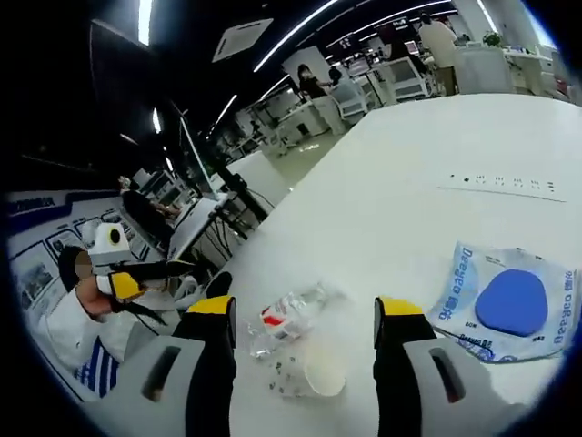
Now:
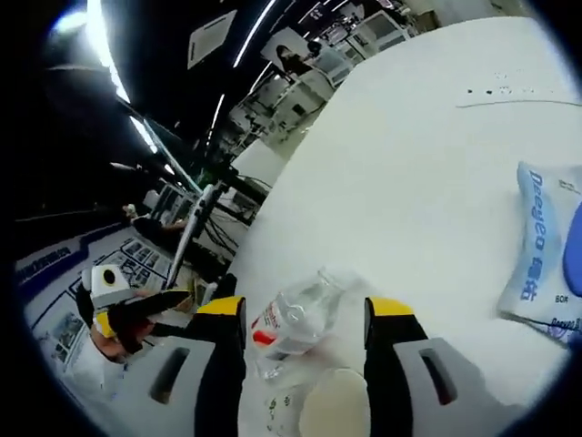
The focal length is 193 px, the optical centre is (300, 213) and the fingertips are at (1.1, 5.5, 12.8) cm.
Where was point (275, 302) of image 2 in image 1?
[286, 297]
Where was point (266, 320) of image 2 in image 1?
[277, 309]
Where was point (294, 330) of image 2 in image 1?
[298, 317]
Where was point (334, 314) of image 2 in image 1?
[321, 314]
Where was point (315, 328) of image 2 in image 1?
[309, 319]
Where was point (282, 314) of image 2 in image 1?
[291, 305]
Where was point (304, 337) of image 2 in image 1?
[301, 324]
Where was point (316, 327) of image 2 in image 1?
[310, 319]
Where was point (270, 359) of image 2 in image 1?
[275, 336]
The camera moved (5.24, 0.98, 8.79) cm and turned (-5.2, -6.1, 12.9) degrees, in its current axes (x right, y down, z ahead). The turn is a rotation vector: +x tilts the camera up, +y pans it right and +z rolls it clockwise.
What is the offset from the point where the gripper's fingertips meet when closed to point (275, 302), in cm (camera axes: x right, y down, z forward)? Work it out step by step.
Same point in image 1: (286, 297)
Lens distortion: small
Corrected for the turn = (286, 297) rotated by (5.2, 6.1, -12.9) degrees = (323, 276)
Disparity in x = 323 − 275 = 48 px
Pixels from centre = 323 − 300 = 23 px
Depth = (focal length × move right − pixels from centre × move ahead) ÷ disparity = (193 × 5.24 − 23 × 8.79) ÷ 48 = (1011.32 − 202.17) ÷ 48 = 809.15 ÷ 48 = 16.9 cm
Right of the camera ≈ -2.4 cm
Down from the camera ≈ 8.6 cm
Offset = (right, down, depth) − fingertips = (-2.4, 8.6, 16.9) − (1.1, 5.5, 12.8) = (-3.5, 3.1, 4.1) cm
Would the fingertips close on that exact spot? no
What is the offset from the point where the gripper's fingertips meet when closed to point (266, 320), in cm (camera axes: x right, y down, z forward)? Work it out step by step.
Same point in image 1: (277, 309)
Lens distortion: too large to triangulate
Depth ≈ 15.8 cm
Right of the camera ≈ -3.2 cm
Down from the camera ≈ 10.1 cm
Offset = (right, down, depth) − fingertips = (-3.2, 10.1, 15.8) − (1.1, 5.5, 12.8) = (-4.3, 4.6, 3.0) cm
Would the fingertips close on that exact spot? no
